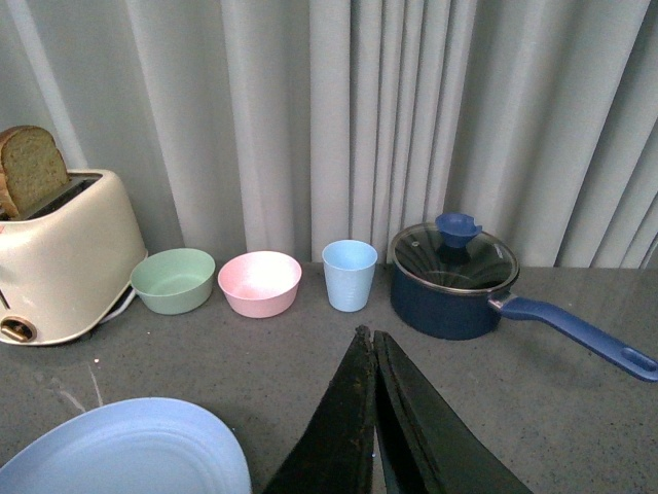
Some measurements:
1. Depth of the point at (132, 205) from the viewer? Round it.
66 cm
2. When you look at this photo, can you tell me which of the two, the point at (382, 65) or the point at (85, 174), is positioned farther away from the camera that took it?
the point at (85, 174)
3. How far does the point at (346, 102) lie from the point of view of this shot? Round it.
54 cm
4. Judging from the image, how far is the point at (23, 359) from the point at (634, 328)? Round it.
82 cm
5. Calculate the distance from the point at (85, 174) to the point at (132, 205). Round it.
8 cm
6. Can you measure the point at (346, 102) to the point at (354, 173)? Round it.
11 cm
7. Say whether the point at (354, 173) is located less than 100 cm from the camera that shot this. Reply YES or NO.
YES
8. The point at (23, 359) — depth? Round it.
51 cm
